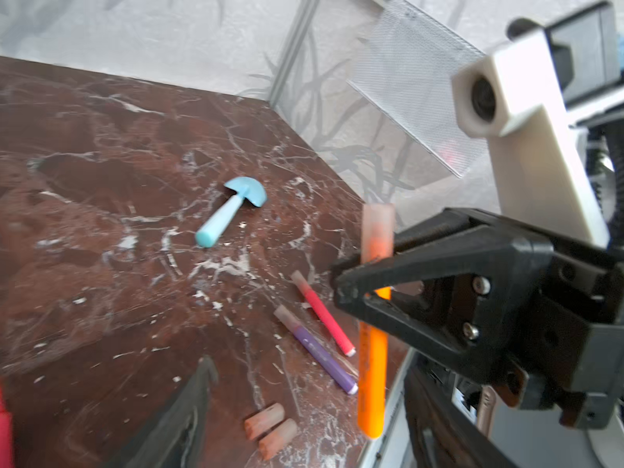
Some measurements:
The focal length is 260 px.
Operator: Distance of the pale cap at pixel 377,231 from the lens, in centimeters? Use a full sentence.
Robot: The estimated depth of the pale cap at pixel 377,231 from the camera is 12.7 cm.
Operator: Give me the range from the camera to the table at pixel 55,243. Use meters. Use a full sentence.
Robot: Seen from the camera, the table at pixel 55,243 lies at a depth of 0.262 m.
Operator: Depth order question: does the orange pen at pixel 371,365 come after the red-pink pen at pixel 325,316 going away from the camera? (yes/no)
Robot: No
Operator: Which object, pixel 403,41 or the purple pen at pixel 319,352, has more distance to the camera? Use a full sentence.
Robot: Comparing pixel 403,41 with the purple pen at pixel 319,352, the object at greater depth is pixel 403,41.
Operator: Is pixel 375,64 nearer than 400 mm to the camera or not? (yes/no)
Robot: No
